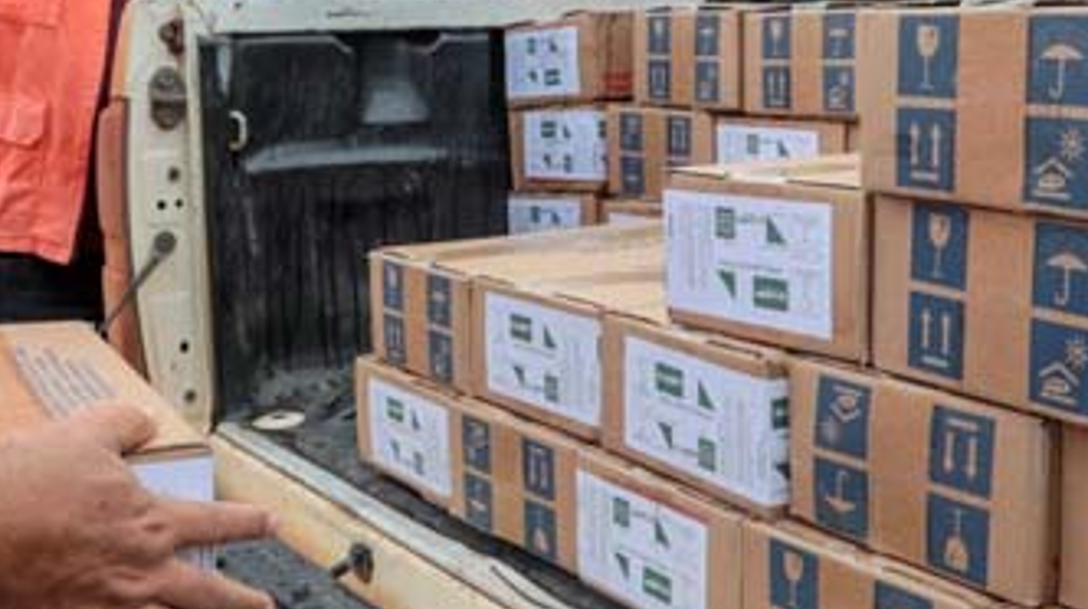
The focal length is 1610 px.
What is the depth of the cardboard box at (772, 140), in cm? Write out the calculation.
Endpoints: (712, 140), (851, 140)
Actual size ≈ 21.5 cm
Size in the image = 851 − 712 = 139 px
Depth = focal length × actual size ÷ size in the image = 1610 × 21.5 ÷ 139 = 249.0 cm
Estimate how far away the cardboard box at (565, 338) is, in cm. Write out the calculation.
Endpoints: (589, 228), (589, 441)
Actual size ≈ 30.5 cm
Size in the image = 441 − 228 = 213 px
Depth = focal length × actual size ÷ size in the image = 1610 × 30.5 ÷ 213 = 230.5 cm
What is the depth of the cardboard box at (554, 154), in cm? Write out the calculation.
Endpoints: (511, 148), (610, 148)
Actual size ≈ 19.1 cm
Size in the image = 610 − 511 = 99 px
Depth = focal length × actual size ÷ size in the image = 1610 × 19.1 ÷ 99 = 310.6 cm
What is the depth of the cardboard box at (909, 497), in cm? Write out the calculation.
Endpoints: (789, 444), (1057, 521)
Actual size ≈ 29.7 cm
Size in the image = √((1057 − 789)² + (521 − 444)²) = 279 px
Depth = focal length × actual size ÷ size in the image = 1610 × 29.7 ÷ 279 = 171.4 cm
